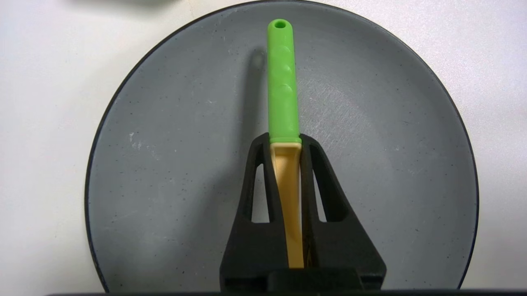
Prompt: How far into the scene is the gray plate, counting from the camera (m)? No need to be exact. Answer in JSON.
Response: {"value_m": 0.16}

